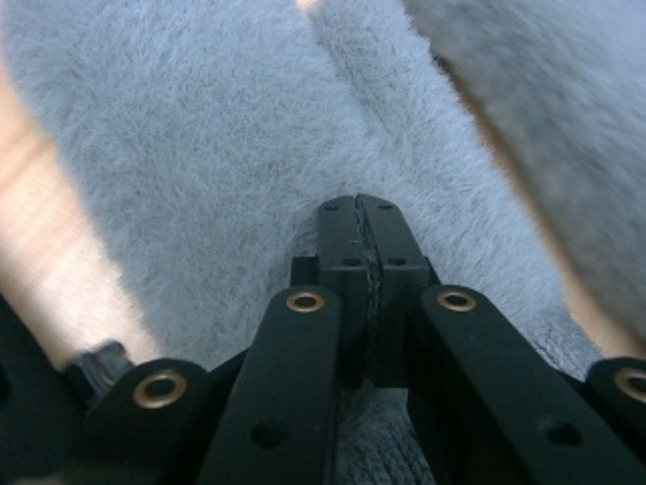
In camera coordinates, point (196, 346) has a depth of 98 mm.
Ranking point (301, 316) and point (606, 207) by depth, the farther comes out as point (606, 207).
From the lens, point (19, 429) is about 96 mm away.
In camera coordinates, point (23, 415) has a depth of 97 mm.
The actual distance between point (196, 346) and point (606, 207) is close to 111 mm.
